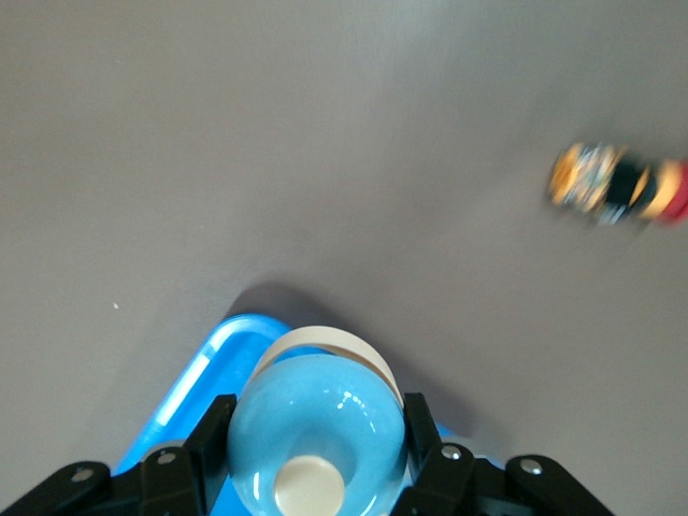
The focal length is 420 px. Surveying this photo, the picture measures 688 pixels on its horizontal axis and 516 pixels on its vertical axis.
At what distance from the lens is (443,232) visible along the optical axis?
0.29m

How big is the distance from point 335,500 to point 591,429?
31.0 cm

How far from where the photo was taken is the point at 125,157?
284 millimetres

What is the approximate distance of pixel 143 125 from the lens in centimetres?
27.7

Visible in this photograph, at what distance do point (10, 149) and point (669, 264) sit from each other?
46.8cm

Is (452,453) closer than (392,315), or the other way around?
(452,453)

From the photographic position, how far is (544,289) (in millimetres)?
301

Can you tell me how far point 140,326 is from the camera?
1.051 ft

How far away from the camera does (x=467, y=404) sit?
331mm

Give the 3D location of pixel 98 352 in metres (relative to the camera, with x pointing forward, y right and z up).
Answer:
(0.329, -0.198, -0.074)

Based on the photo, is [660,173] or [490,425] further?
[490,425]

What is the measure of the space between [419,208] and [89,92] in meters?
0.23

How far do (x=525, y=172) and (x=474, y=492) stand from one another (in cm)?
22.8

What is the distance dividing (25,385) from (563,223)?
1.440 feet

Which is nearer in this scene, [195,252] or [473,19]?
[473,19]

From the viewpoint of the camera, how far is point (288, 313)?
0.31 metres

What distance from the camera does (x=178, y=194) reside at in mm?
290

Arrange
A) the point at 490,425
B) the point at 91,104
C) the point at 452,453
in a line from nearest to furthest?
the point at 452,453
the point at 91,104
the point at 490,425

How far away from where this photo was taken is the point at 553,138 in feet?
0.89

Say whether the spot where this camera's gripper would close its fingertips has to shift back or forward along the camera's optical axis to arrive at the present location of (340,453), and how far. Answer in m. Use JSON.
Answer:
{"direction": "back", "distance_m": 0.048}

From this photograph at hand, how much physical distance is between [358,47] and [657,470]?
40.7 cm

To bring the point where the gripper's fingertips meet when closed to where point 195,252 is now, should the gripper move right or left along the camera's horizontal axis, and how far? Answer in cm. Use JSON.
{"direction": "left", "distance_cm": 9.9}

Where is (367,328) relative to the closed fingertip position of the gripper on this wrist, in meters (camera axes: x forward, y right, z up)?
(0.150, 0.026, 0.008)

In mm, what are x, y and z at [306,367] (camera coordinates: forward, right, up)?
(125, -12, -32)

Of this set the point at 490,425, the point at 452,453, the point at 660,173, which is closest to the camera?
the point at 452,453

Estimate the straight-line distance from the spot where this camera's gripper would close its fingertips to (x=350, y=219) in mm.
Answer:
155

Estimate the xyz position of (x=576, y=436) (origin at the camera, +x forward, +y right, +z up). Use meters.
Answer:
(0.337, 0.188, -0.145)
